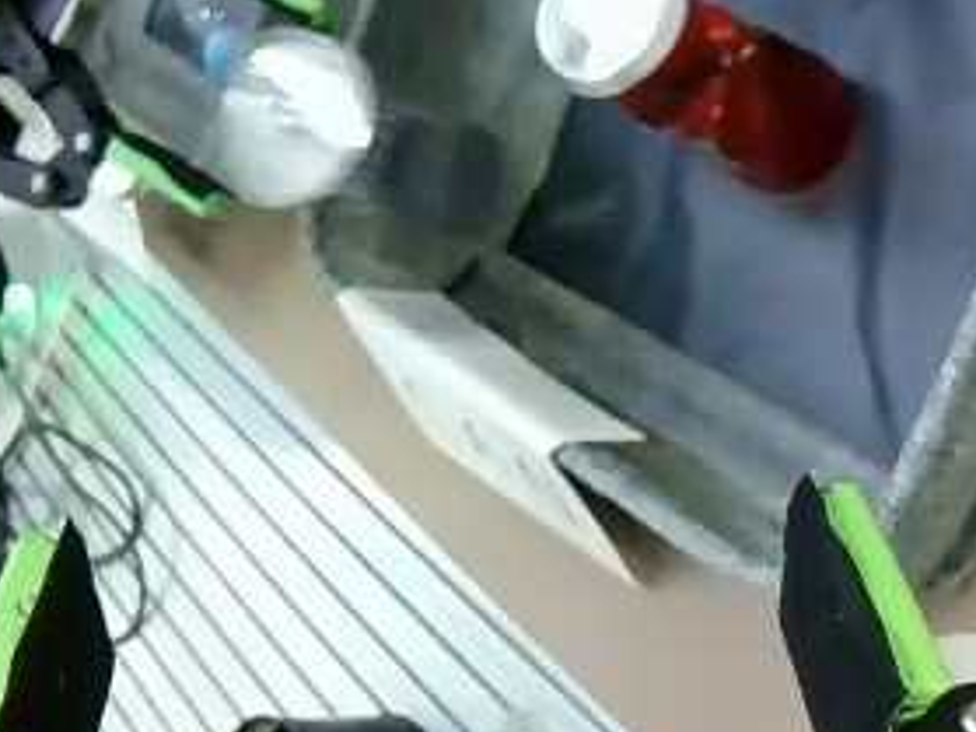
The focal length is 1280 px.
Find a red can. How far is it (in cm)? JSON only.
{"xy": [641, 43], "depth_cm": 35.4}
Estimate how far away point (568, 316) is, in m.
0.509
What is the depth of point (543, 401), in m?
0.422
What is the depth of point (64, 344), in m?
1.067
